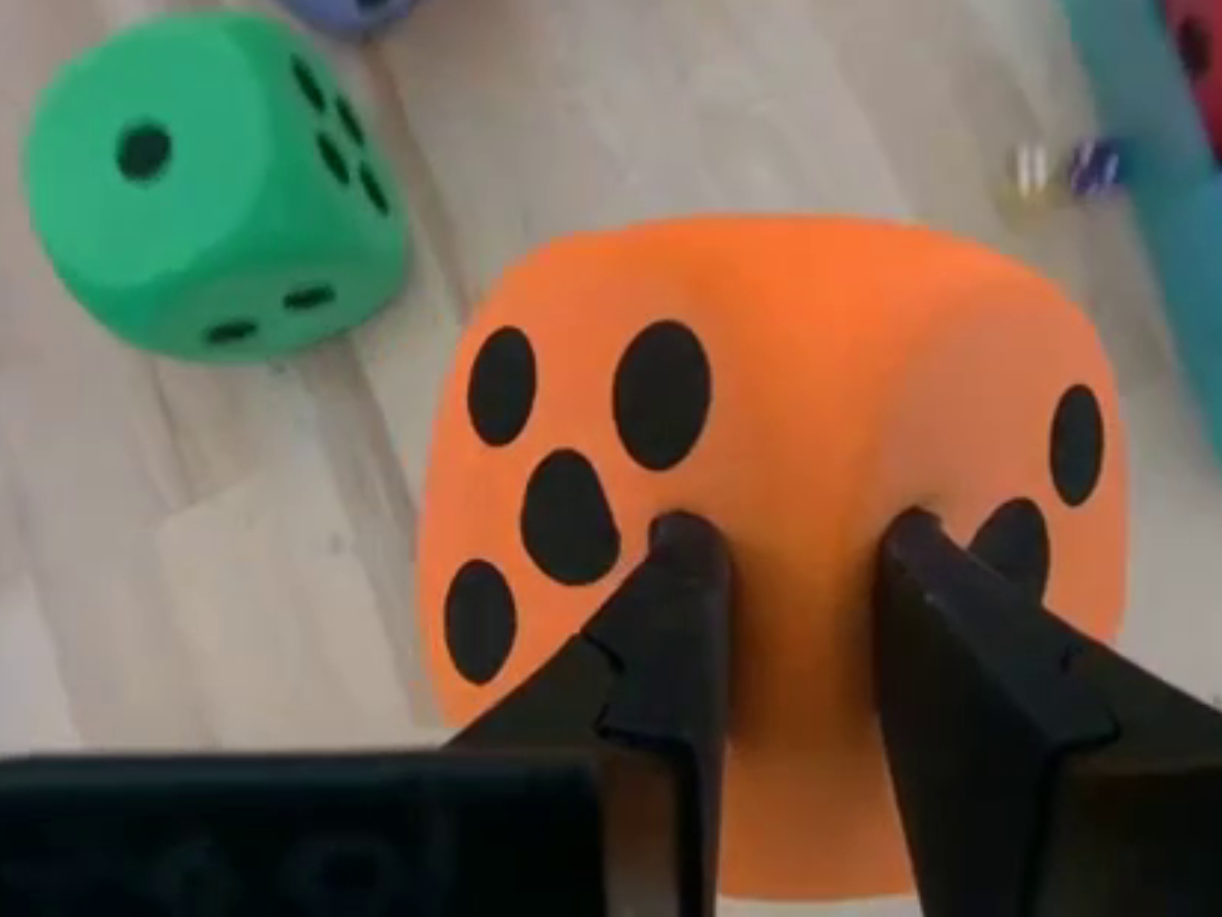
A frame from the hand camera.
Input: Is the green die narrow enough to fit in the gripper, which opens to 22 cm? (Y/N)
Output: Y
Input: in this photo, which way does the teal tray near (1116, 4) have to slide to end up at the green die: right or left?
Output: left
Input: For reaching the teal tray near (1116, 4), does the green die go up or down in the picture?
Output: up
